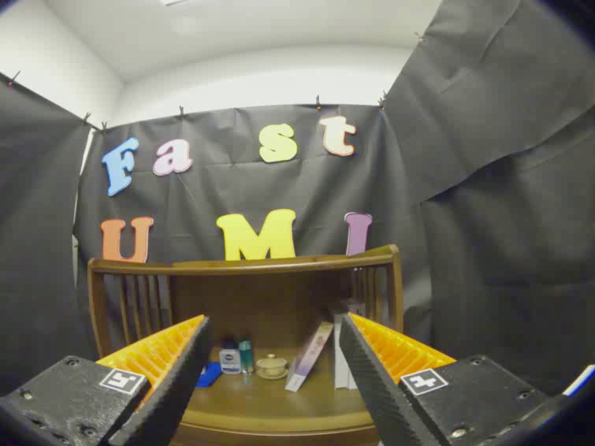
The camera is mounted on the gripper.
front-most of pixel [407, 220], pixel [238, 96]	Pixel [407, 220]
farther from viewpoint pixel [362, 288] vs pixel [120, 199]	Pixel [120, 199]
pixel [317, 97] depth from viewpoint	136.9cm
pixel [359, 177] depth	111.5cm
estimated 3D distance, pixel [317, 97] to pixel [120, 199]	131.5cm
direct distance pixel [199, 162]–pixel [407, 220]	102.1cm
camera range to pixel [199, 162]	115.7cm
